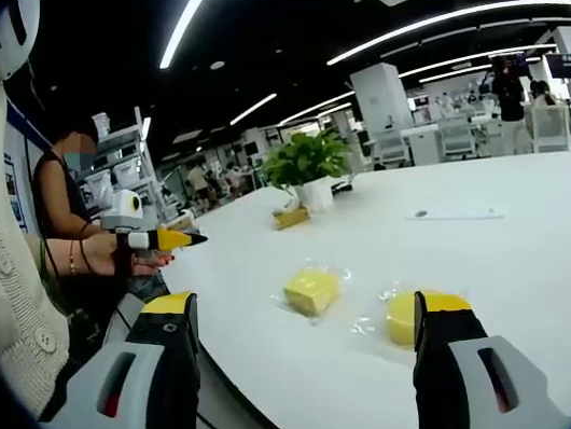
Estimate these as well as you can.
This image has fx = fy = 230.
### Tell me the distance from the camera to the point at 171,184. Reply in plain English.
Somewhere near 18.0 feet.

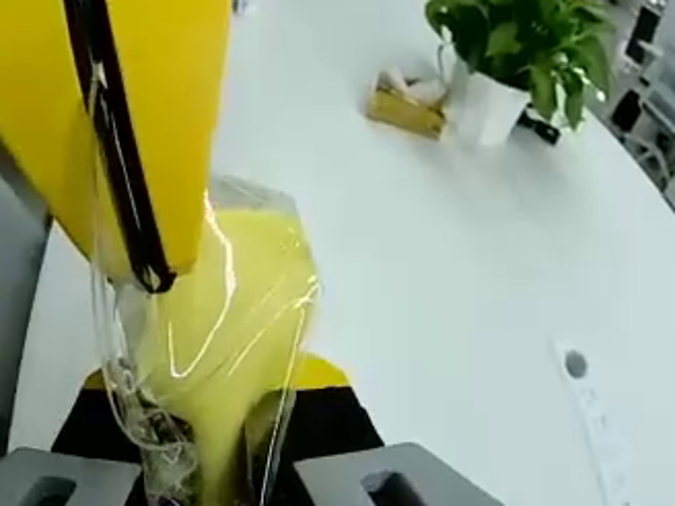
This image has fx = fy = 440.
### Tell me the distance from the camera to the point at 478,208. Reply in plain English.
Somewhere near 2.0 feet.

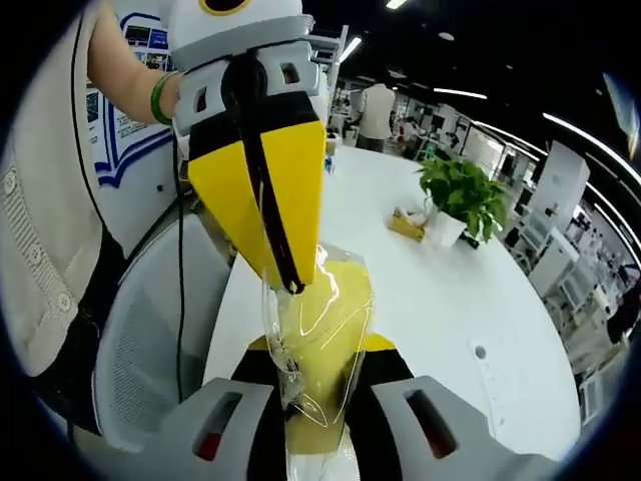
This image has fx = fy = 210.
### Tell me the distance from the camera to the point at 261,105. Reply in plain English.
Somewhere near 0.2 feet.

